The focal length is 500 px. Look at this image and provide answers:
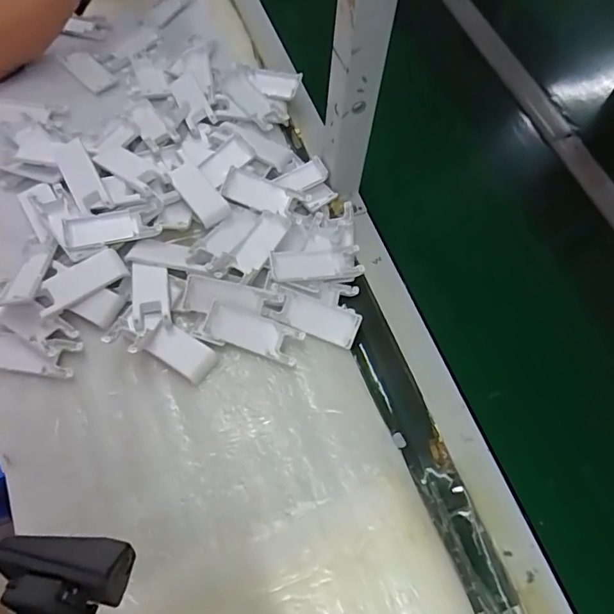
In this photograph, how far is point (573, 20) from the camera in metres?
1.18

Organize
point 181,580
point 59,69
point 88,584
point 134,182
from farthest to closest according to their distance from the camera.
point 59,69 > point 134,182 > point 181,580 > point 88,584

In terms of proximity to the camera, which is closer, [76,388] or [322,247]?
[76,388]

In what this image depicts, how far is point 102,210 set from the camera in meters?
0.58

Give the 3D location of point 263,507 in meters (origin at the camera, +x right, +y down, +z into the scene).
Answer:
(-0.041, 0.189, 0.471)

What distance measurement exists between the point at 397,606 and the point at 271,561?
0.381 feet

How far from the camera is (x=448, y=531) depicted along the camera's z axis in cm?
47.6

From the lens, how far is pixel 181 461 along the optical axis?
48.7 centimetres

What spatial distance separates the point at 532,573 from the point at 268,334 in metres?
0.34

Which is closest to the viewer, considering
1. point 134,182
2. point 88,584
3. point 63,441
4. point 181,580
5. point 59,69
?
point 88,584

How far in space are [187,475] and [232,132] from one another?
16.43 inches

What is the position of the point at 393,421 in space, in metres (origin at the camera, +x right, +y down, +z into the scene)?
(0.090, 0.120, 0.524)

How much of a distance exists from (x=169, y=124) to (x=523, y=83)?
26.70 inches

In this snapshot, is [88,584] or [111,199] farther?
[111,199]

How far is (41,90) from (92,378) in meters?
0.42

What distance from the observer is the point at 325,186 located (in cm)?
61.9

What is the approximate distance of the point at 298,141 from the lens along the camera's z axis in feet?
2.23

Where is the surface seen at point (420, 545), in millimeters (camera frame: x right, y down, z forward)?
(105, 219, 460)

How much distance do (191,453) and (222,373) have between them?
0.283 ft

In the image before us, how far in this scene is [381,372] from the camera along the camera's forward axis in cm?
55.1

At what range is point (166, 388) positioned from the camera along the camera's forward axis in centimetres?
51.5

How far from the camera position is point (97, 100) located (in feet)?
2.26

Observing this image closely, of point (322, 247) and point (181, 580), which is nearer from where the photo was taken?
point (181, 580)
